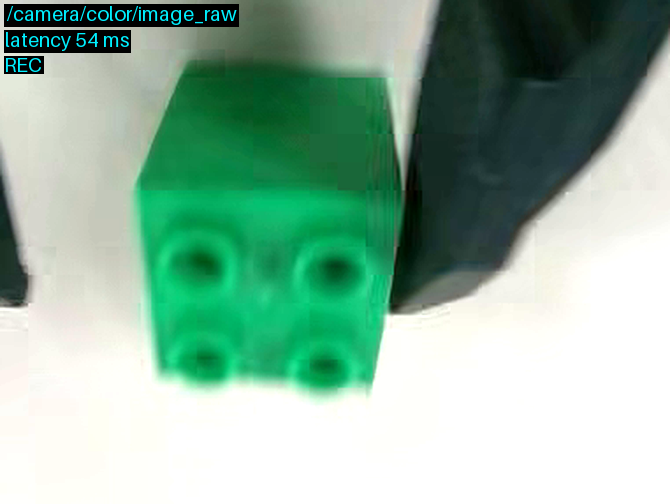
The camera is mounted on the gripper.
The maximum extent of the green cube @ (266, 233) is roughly 0.05 meters.
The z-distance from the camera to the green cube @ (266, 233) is 0.09 meters.
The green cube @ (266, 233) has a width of 0.03 meters.
